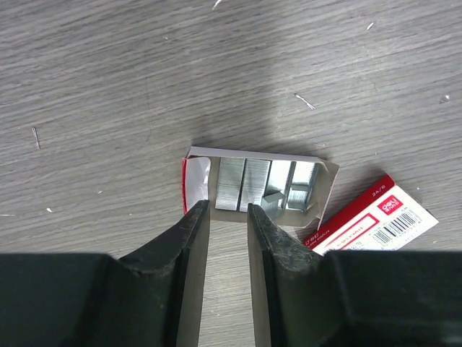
What's the straight-line gap from fingertip to the red-and-white box near (384, 220)? 8.6 centimetres.
